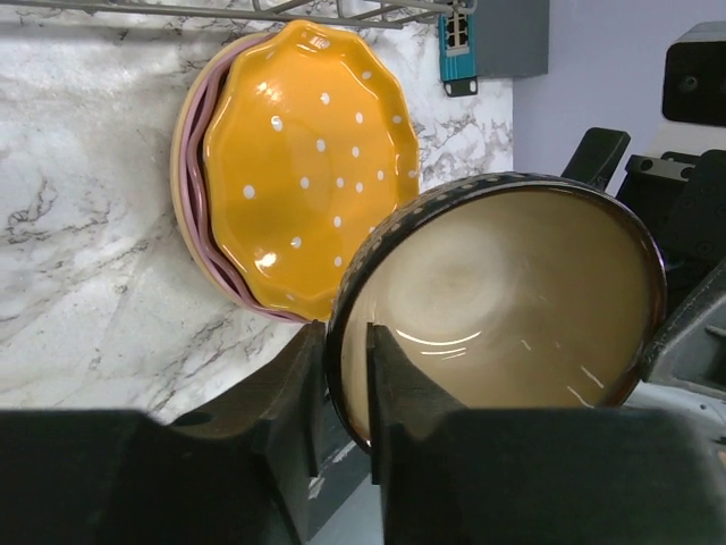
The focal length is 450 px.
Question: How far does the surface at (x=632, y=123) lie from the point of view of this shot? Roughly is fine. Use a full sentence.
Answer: The distance from the camera to the surface at (x=632, y=123) comes out to 68 cm.

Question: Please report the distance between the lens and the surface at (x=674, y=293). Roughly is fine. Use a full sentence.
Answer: From the lens, the surface at (x=674, y=293) is about 22 cm away.

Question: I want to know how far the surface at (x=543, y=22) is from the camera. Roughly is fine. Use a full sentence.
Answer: The distance between the lens and the surface at (x=543, y=22) is 67 cm.

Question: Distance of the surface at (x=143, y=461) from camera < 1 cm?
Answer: no

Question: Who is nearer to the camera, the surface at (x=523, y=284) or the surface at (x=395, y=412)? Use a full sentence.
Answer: Of the surface at (x=523, y=284) and the surface at (x=395, y=412), the lower depth value goes to the surface at (x=395, y=412).

